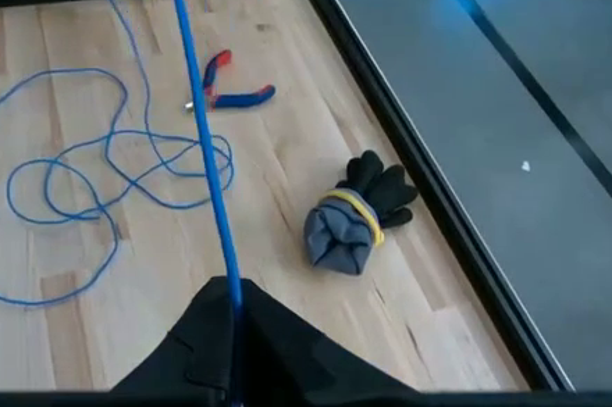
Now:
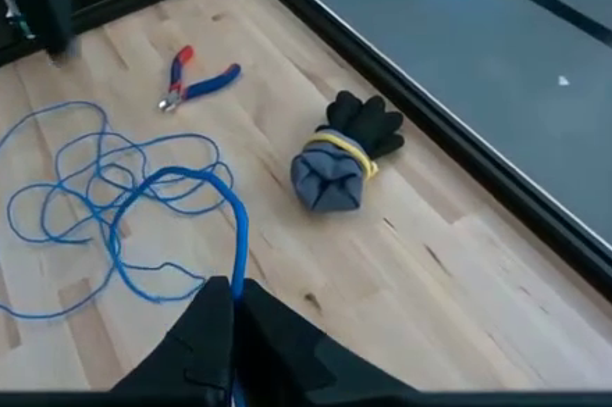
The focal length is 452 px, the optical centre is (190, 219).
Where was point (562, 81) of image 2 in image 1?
[525, 166]
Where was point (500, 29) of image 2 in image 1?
[487, 99]
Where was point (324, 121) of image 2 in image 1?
[344, 175]
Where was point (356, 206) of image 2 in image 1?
[357, 273]
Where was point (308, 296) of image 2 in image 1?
hidden
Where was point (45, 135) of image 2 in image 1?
[57, 99]
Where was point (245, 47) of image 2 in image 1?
[283, 70]
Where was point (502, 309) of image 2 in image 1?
hidden
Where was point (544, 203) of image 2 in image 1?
[520, 315]
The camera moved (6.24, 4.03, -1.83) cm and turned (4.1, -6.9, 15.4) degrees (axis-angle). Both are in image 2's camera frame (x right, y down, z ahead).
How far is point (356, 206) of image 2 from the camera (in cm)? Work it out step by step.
In image 1: (357, 273)
Lens distortion: small
With the camera's turn undone = (357, 273) rotated by (-4.1, 6.9, -15.4) degrees = (437, 253)
Disparity in x = 437 - 356 = 81 px
Pixels from centre = 437 - 190 = 247 px
Depth = (focal length * move right - pixels from centre * move ahead) / disparity = (452 * 6.24 - 247 * (-1.83)) / 81 = (2820.48 - (-452.01)) / 81 = 3272.49 / 81 = 40.4 cm
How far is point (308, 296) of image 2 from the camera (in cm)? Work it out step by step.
In image 1: hidden, so can't triangulate
Depth by eye ~ 39.0 cm
